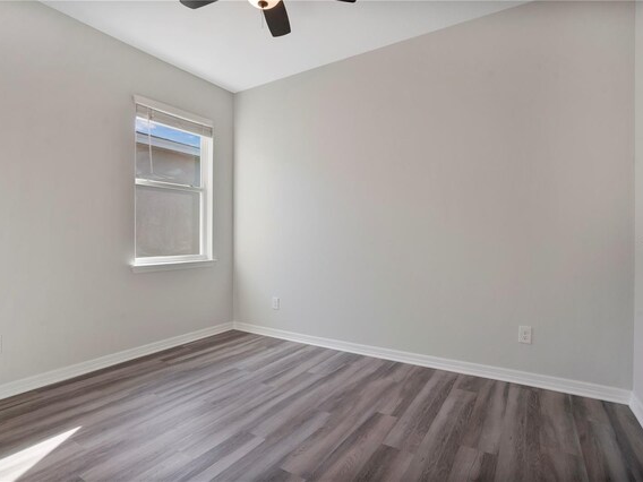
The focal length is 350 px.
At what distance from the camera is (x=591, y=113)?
2303mm

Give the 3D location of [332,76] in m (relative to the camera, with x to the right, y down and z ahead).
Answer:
(0.10, -1.55, 3.31)

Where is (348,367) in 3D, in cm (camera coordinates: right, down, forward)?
(21, 102, 284)

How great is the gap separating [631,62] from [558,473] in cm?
241

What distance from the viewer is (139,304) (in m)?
3.07

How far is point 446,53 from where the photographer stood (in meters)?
2.78

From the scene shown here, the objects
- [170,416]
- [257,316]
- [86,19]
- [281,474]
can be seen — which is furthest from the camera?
[257,316]

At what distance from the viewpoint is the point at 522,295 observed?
252 centimetres

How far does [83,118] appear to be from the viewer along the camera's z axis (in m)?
2.65

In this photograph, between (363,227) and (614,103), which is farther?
(363,227)

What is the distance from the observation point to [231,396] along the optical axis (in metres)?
2.29

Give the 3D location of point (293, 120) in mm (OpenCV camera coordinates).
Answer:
(-282, -1220, 3549)

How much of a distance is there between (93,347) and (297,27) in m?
2.96

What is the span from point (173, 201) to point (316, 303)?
67.7 inches

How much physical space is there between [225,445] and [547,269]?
7.57 feet

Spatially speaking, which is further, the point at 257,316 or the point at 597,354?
the point at 257,316

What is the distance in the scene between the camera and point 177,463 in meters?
1.61

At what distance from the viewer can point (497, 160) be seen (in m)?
2.59

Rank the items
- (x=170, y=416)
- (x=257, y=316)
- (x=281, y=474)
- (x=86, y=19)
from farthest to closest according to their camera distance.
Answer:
(x=257, y=316)
(x=86, y=19)
(x=170, y=416)
(x=281, y=474)

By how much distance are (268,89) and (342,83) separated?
90 centimetres

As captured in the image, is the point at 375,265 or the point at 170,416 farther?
the point at 375,265

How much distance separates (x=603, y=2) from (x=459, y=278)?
2.03 m

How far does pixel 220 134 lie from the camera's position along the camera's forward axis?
151 inches
